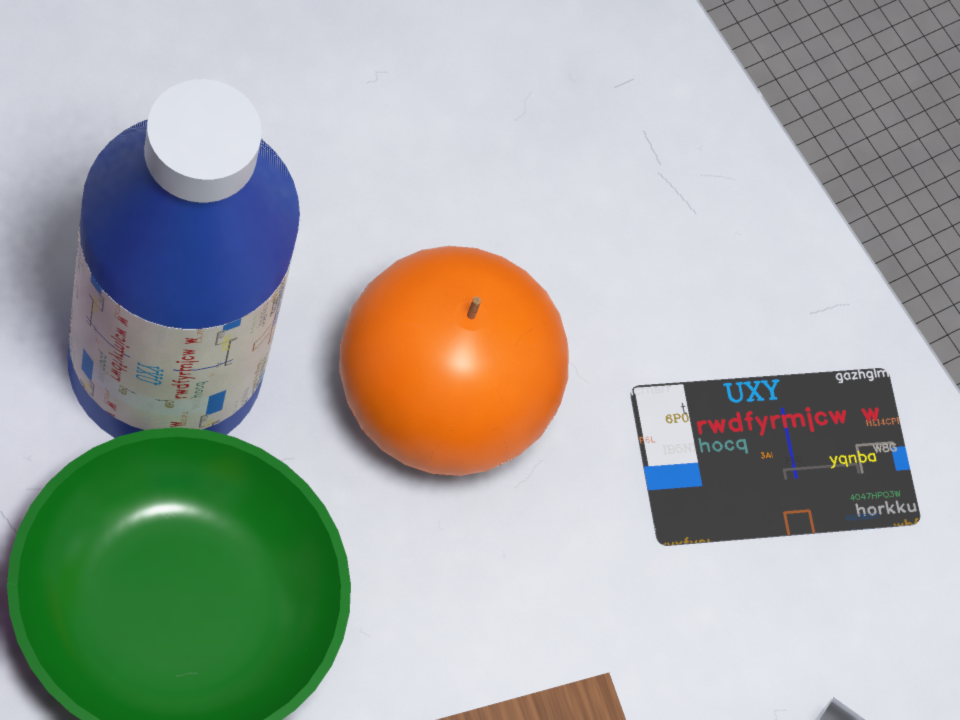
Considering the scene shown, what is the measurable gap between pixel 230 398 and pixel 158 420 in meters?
0.022

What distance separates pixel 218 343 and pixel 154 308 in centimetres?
2.8

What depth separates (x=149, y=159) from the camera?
2.576 ft

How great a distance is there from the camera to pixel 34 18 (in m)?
0.958

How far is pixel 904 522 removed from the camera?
93.4 centimetres

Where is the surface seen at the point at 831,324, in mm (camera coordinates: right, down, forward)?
(113, -11, 960)

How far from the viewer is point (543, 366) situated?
0.876m

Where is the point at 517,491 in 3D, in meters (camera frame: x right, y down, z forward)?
(0.012, 0.040, 0.917)

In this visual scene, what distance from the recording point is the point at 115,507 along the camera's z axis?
0.886 metres

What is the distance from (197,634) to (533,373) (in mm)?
125

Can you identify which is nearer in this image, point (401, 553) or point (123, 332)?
point (123, 332)

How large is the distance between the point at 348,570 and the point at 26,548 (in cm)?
9.4

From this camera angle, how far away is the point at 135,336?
2.739ft

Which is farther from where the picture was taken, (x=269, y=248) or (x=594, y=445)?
(x=594, y=445)

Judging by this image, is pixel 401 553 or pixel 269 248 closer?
pixel 269 248

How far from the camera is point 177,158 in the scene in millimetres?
778

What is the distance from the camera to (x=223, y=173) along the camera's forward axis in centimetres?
77.8
